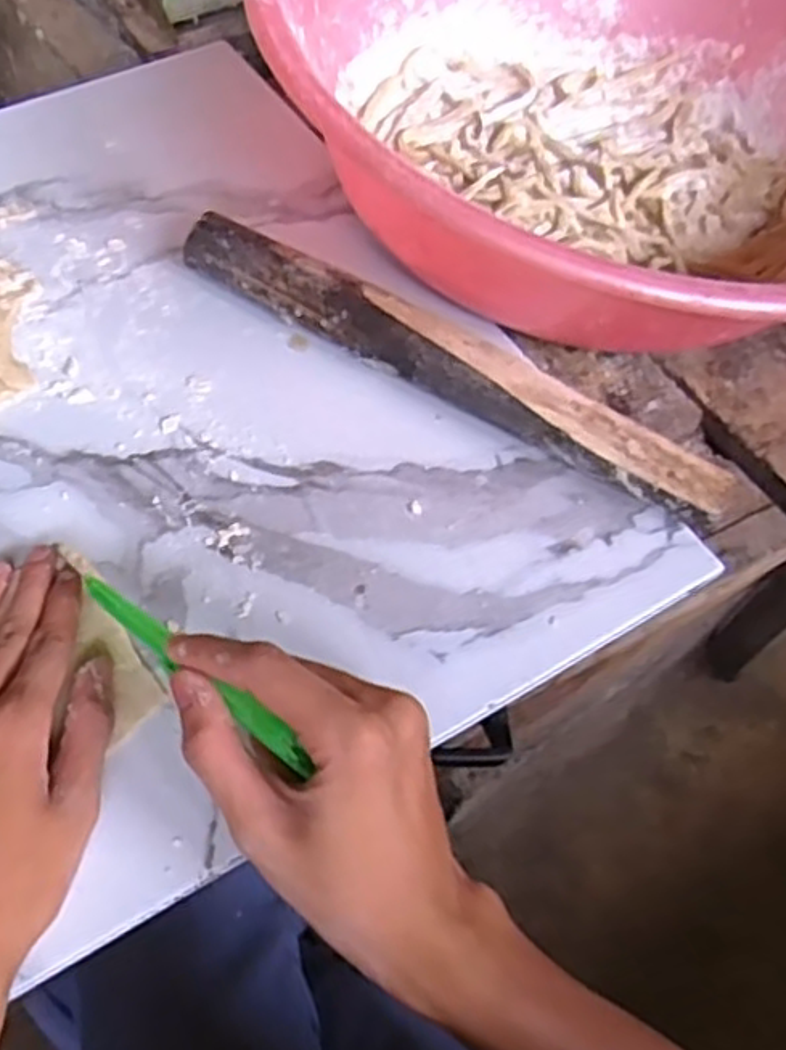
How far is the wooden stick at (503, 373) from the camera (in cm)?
47.8
